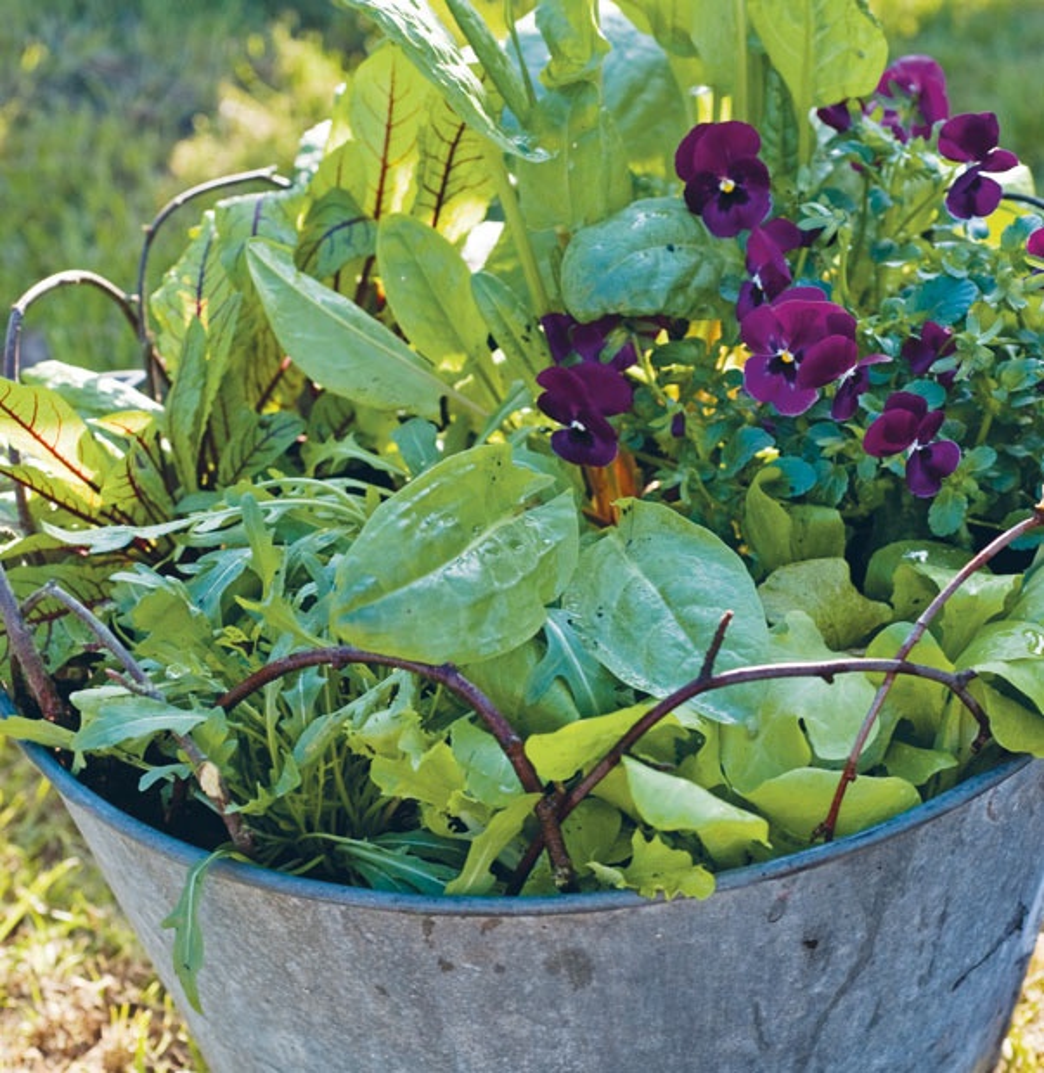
The green leaf at <457, 561> has a depth from the camera of 0.898 m.
The purple pansy flower at <797, 348> has a depth from the camera of 0.977 m.
The brown branch at <459, 691> has a depth from the camera of 0.865 m.
The branched stick at <740, 679> has a depth from the camera of 0.853 m.
